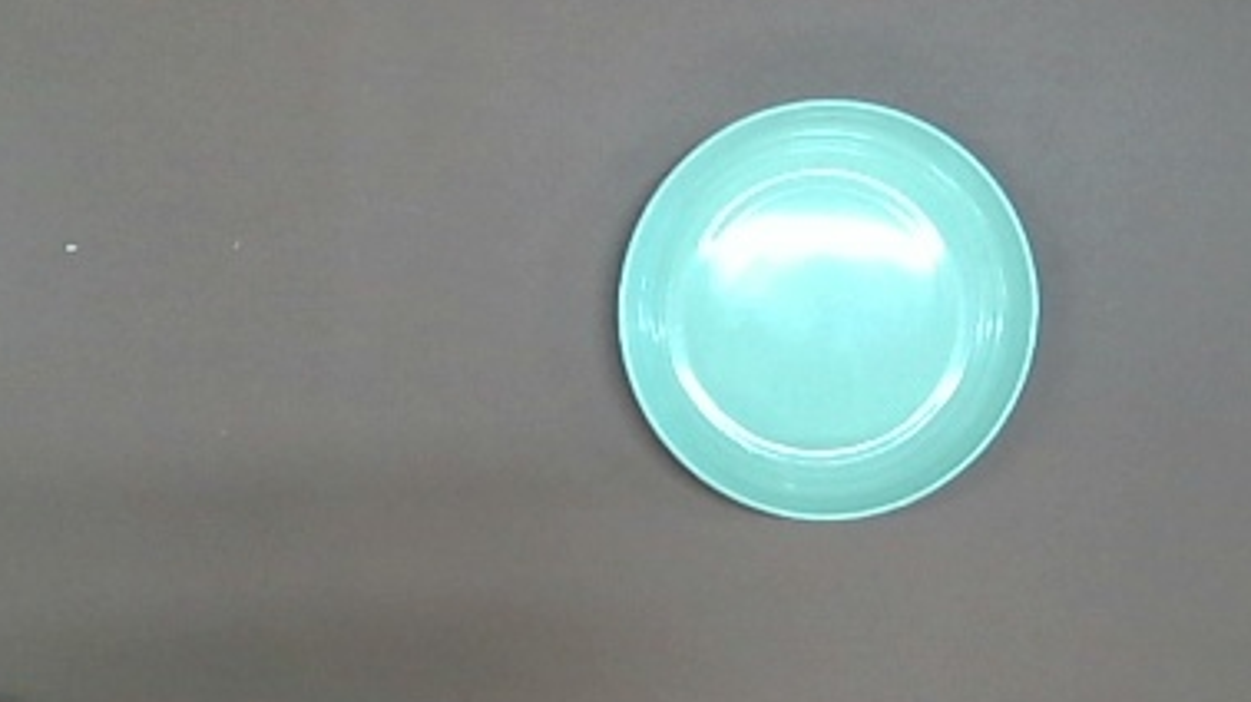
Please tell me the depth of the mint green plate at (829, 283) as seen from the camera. 623 millimetres.
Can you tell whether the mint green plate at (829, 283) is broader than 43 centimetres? No
